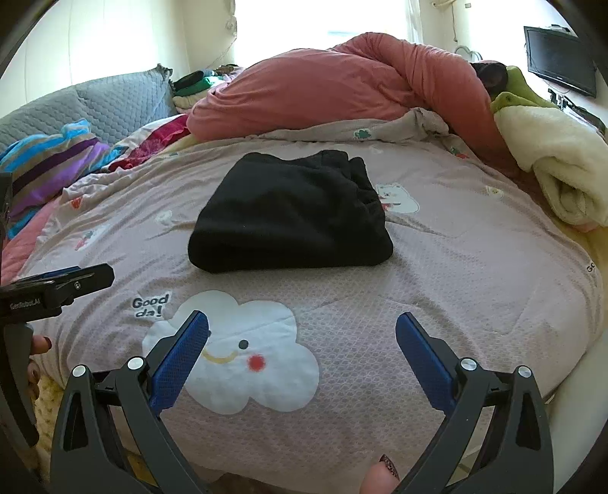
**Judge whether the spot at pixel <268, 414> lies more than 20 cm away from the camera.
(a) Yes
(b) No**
b

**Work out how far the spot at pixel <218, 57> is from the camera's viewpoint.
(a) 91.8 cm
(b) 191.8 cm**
b

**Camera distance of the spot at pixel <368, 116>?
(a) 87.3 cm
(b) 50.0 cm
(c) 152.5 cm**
b

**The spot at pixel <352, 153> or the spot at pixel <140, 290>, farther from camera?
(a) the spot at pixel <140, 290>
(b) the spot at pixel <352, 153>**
b

